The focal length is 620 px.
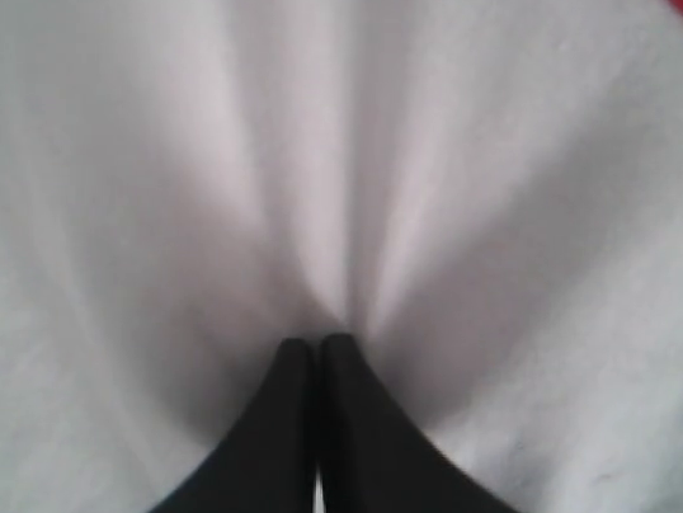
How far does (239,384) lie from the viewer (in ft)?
0.38

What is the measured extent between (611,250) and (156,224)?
0.07 metres

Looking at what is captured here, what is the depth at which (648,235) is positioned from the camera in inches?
3.88

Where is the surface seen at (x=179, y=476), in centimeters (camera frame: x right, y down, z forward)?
(-3.1, 4.2, 12.2)

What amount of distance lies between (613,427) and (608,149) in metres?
0.05

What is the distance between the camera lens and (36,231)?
11.0 centimetres

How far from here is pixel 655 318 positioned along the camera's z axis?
0.10 metres

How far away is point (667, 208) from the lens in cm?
9.7

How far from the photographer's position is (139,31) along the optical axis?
3.82 inches

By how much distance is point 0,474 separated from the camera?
128 millimetres

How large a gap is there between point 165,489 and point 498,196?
0.275 ft

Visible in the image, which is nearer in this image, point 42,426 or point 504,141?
point 504,141

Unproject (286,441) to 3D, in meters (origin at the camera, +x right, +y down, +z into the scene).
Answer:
(-0.007, 0.024, 0.083)

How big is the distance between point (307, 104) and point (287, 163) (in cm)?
1.0

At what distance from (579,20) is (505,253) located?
0.120ft

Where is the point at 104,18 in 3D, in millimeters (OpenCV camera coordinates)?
(-38, -38, 97)

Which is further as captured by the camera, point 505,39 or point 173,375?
point 173,375

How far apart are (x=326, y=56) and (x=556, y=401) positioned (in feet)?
0.23

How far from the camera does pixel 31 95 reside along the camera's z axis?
0.337 feet

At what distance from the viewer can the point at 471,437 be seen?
11.4 cm
